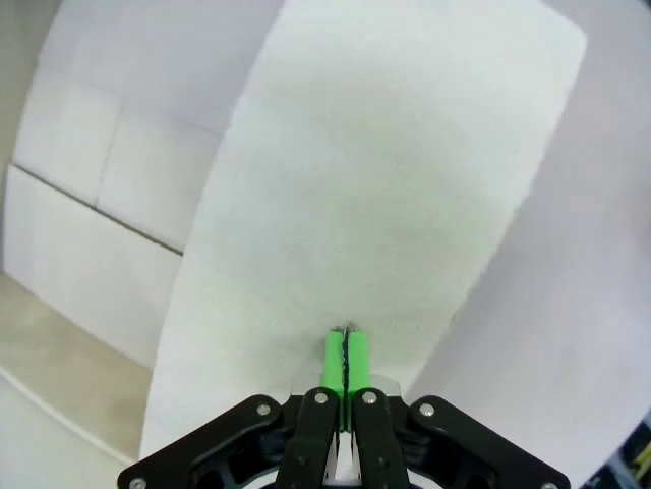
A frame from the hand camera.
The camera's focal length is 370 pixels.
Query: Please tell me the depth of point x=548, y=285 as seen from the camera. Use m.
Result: ~0.235 meters
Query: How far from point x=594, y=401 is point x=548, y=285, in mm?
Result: ~149 millimeters
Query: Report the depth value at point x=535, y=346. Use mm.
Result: ~249 millimeters
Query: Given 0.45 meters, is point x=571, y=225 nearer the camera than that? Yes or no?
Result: yes
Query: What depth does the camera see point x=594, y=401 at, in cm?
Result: ~26.1 centimeters
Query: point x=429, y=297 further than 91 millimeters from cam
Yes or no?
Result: yes
